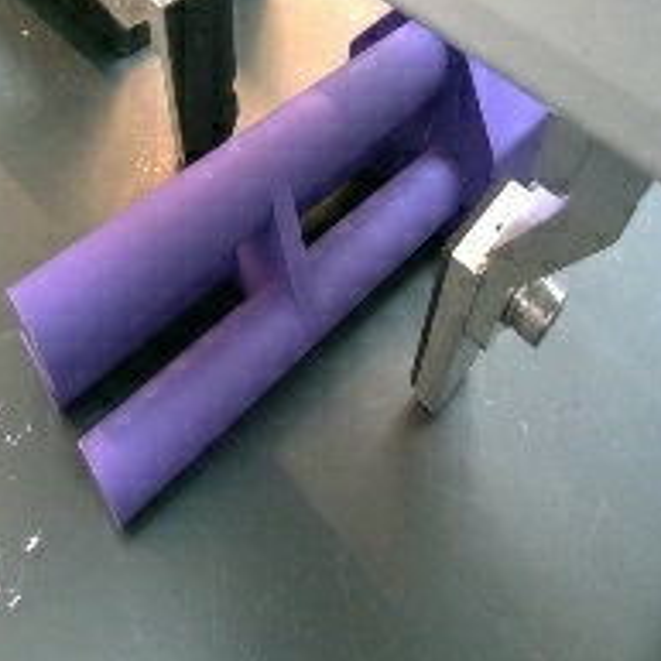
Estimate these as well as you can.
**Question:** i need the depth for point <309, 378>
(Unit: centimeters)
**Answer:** 13.3 cm

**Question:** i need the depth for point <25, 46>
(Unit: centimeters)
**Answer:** 18.3 cm

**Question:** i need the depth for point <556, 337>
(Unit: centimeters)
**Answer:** 15.1 cm

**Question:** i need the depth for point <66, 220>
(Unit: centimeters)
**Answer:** 14.6 cm

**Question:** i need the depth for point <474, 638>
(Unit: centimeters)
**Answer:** 10.8 cm

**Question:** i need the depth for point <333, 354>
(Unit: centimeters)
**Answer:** 13.7 cm

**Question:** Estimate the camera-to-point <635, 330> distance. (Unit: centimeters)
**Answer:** 15.7 cm

